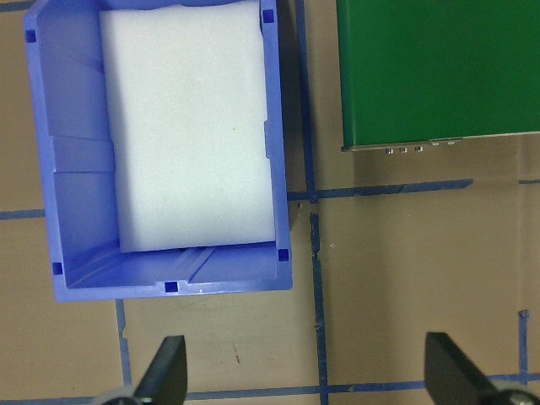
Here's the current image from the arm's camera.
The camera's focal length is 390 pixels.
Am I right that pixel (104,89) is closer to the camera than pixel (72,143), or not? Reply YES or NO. NO
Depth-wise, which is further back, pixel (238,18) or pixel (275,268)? Pixel (238,18)
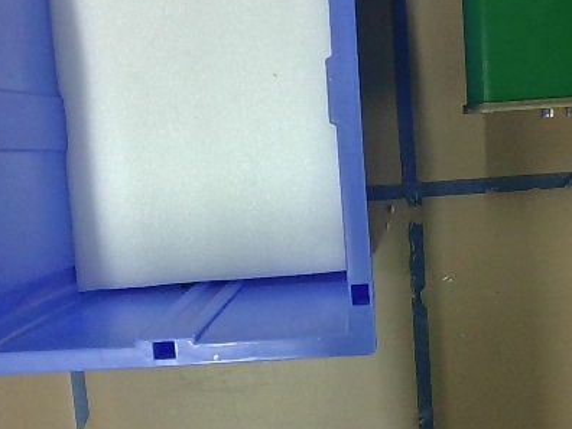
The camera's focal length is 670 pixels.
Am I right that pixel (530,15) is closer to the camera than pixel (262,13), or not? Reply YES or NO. YES
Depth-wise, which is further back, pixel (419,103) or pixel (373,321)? Pixel (419,103)
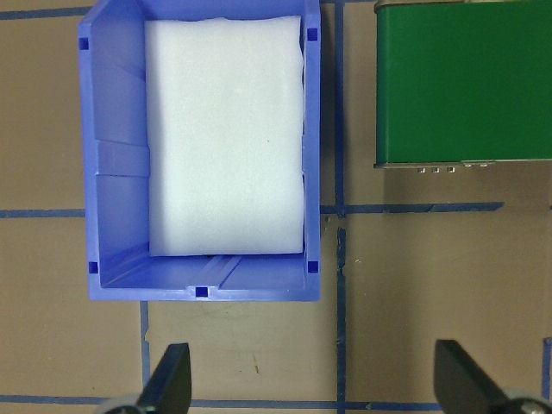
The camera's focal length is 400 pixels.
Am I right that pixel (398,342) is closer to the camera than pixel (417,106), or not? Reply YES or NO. NO
